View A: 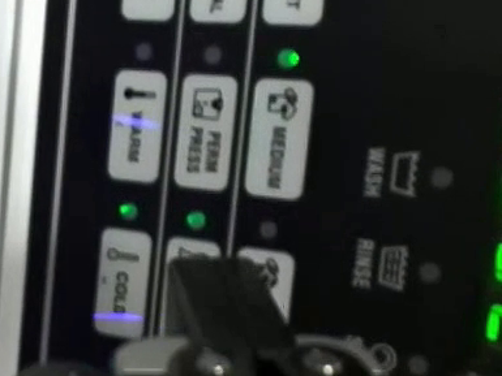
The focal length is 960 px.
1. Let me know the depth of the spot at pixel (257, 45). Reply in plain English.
The camera is 211 millimetres from the spot at pixel (257, 45).
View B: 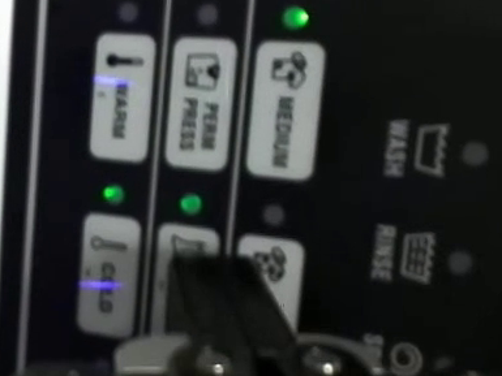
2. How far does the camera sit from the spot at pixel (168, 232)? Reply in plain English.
That's 192 millimetres.
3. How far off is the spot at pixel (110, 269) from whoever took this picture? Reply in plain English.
Depth: 197 millimetres.
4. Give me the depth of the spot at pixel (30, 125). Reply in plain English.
Its depth is about 201 millimetres.
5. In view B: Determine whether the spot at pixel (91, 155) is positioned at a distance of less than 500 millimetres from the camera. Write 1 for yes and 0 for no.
1
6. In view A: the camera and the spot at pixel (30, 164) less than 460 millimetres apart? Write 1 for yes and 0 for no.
1
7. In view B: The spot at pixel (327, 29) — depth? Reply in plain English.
Somewhere near 181 millimetres.
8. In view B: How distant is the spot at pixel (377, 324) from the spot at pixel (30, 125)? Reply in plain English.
Around 81 millimetres.
